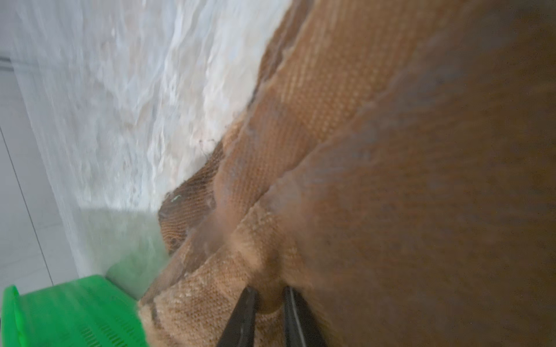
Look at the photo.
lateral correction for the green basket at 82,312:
Left.
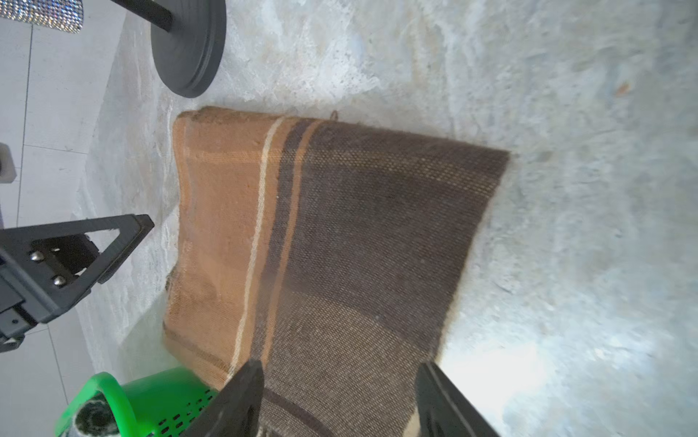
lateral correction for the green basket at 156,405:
Left.
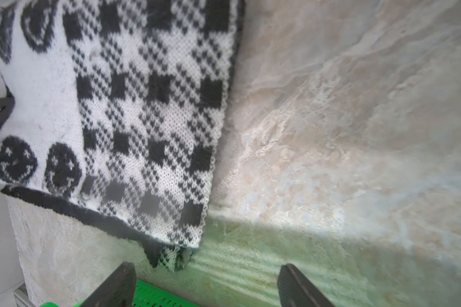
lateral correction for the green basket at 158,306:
Left.
